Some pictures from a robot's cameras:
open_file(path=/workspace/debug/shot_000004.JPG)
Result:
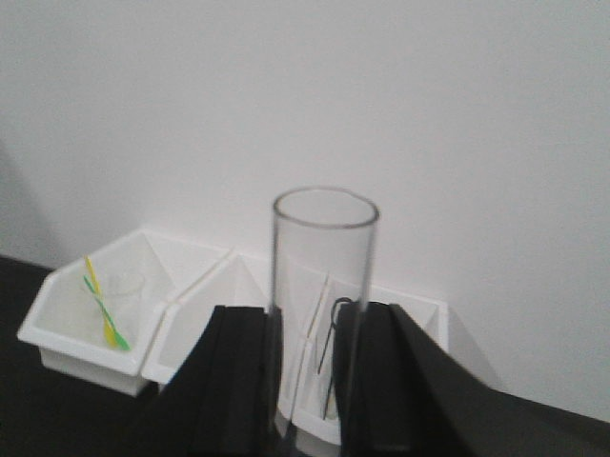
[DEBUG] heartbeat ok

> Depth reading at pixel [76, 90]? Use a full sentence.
The camera sees pixel [76, 90] at a depth of 697 millimeters.
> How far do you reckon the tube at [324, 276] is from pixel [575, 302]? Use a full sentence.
The actual distance between the tube at [324, 276] and pixel [575, 302] is close to 603 millimeters.
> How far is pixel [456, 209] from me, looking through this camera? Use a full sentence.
The distance between the camera and pixel [456, 209] comes out to 604 millimeters.
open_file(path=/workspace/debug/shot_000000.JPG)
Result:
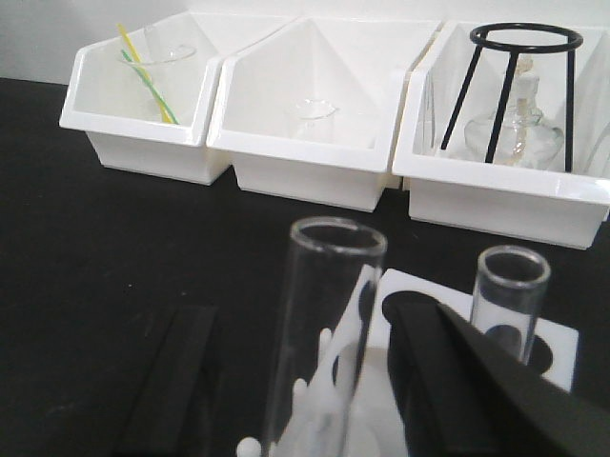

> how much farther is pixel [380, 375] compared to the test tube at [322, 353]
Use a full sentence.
The difference in camera distance, pixel [380, 375] minus the test tube at [322, 353], is 38 millimeters.
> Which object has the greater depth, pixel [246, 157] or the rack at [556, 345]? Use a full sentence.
When pixel [246, 157] and the rack at [556, 345] are compared by camera distance, the farther is pixel [246, 157].
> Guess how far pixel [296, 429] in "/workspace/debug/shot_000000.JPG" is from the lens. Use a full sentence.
The range from the camera to pixel [296, 429] in "/workspace/debug/shot_000000.JPG" is 128 millimeters.
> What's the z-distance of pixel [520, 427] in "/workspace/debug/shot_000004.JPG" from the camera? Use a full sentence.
The camera is separated from pixel [520, 427] in "/workspace/debug/shot_000004.JPG" by 69 millimeters.
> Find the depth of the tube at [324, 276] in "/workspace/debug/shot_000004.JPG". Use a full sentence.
The distance between the lens and the tube at [324, 276] in "/workspace/debug/shot_000004.JPG" is 110 millimeters.
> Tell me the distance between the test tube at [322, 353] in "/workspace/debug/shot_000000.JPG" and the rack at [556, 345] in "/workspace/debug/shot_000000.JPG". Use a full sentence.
The 3D distance between the test tube at [322, 353] in "/workspace/debug/shot_000000.JPG" and the rack at [556, 345] in "/workspace/debug/shot_000000.JPG" comes to 91 millimeters.
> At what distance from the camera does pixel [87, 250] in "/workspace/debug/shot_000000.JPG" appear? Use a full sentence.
The depth of pixel [87, 250] in "/workspace/debug/shot_000000.JPG" is 369 millimeters.
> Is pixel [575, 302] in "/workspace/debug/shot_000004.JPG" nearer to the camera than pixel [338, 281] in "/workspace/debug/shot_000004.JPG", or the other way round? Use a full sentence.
Of pixel [338, 281] in "/workspace/debug/shot_000004.JPG" and pixel [575, 302] in "/workspace/debug/shot_000004.JPG", the one in front from the camera's view is pixel [338, 281] in "/workspace/debug/shot_000004.JPG".
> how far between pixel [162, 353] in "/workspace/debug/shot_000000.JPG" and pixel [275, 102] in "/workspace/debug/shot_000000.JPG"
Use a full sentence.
The straight-line distance between pixel [162, 353] in "/workspace/debug/shot_000000.JPG" and pixel [275, 102] in "/workspace/debug/shot_000000.JPG" is 411 millimeters.
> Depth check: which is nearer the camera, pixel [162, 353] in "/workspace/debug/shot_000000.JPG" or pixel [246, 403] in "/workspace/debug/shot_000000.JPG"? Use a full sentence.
Of pixel [162, 353] in "/workspace/debug/shot_000000.JPG" and pixel [246, 403] in "/workspace/debug/shot_000000.JPG", the lower depth value goes to pixel [162, 353] in "/workspace/debug/shot_000000.JPG".
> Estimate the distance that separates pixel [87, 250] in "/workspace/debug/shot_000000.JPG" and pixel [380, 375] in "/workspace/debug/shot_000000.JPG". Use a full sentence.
The estimated distance from pixel [380, 375] in "/workspace/debug/shot_000000.JPG" to pixel [87, 250] in "/workspace/debug/shot_000000.JPG" is 292 millimeters.
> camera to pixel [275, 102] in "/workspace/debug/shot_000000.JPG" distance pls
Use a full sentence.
The image puts pixel [275, 102] in "/workspace/debug/shot_000000.JPG" at a depth of 477 millimeters.
